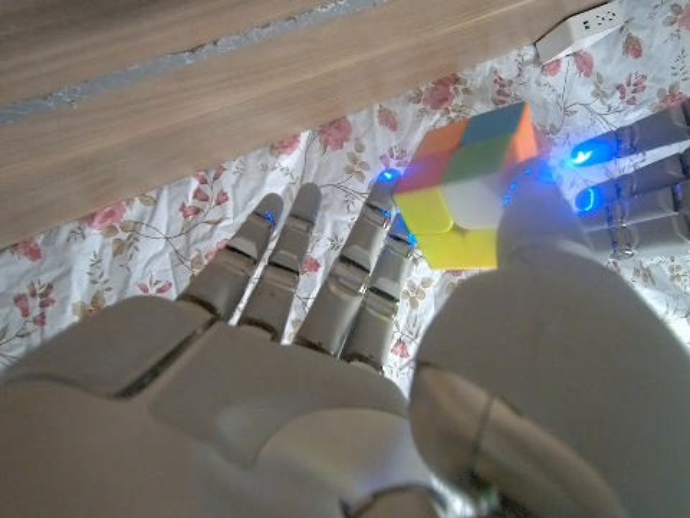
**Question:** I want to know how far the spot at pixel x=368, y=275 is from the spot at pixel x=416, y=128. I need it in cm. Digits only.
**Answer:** 51.1

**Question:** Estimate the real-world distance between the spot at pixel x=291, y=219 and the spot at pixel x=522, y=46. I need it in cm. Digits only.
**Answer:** 72.5

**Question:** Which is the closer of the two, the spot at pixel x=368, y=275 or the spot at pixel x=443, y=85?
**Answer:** spot at pixel x=368, y=275

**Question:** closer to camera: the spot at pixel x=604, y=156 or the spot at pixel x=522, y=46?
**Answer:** spot at pixel x=604, y=156

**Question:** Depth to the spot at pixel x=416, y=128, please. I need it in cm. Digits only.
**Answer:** 58.3

